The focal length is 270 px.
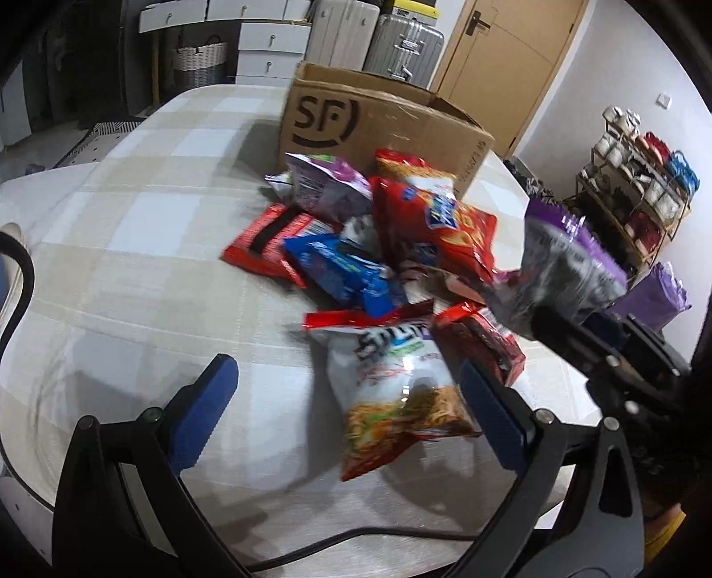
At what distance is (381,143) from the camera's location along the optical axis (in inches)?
10.16

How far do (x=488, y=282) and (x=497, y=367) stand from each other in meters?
0.075

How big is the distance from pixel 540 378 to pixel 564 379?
0.047 metres

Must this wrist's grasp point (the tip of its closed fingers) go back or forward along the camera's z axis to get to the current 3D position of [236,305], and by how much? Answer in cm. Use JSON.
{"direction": "forward", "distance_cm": 4.3}

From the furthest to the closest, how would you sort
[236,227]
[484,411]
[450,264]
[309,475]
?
[236,227] > [450,264] > [309,475] > [484,411]

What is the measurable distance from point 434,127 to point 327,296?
0.205 m

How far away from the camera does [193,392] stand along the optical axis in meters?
0.073

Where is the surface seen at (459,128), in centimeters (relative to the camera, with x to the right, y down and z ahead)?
(11.7, -16.1, 24.2)

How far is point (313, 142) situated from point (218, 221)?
12.5 centimetres

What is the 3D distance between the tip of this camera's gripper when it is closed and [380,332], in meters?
0.024

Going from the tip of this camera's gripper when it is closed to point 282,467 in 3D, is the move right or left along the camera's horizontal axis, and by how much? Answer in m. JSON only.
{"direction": "left", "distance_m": 0.036}

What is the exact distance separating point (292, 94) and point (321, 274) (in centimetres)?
17.8

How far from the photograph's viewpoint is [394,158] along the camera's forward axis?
0.250 meters

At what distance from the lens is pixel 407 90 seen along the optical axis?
37.2 centimetres

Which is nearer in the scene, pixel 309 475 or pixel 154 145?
pixel 309 475

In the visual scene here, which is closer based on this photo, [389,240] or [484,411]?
[484,411]

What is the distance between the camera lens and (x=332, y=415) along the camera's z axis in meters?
0.146

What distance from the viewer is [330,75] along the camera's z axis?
0.335 m

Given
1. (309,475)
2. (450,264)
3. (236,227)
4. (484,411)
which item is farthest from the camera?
(236,227)

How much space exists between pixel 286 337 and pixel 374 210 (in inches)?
4.29

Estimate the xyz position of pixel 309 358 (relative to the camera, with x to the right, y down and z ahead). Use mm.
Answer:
(-26, 50, 165)

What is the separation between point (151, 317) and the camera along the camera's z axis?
14.7 cm

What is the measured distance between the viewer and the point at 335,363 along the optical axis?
149mm

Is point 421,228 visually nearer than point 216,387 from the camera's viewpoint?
No

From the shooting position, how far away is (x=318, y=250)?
18.5cm

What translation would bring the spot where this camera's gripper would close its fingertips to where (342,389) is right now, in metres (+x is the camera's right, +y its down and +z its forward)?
(-0.004, 0.025, 0.008)

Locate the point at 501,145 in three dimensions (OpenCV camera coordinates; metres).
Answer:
(1.790, -1.591, 2.578)
